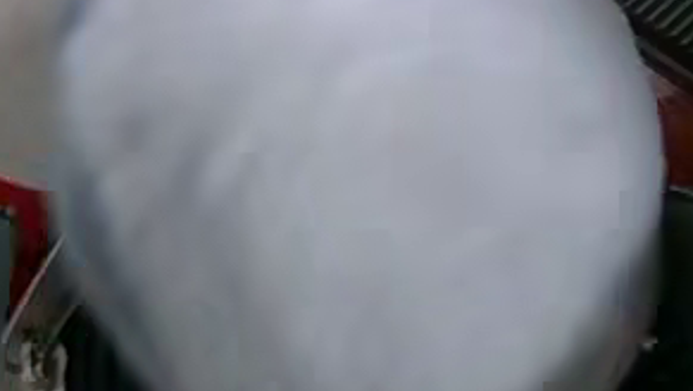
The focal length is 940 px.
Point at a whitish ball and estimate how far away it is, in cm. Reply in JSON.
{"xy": [360, 170], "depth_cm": 8.4}
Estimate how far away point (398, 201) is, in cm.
8.4
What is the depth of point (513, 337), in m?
0.086
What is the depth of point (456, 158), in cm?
8.6
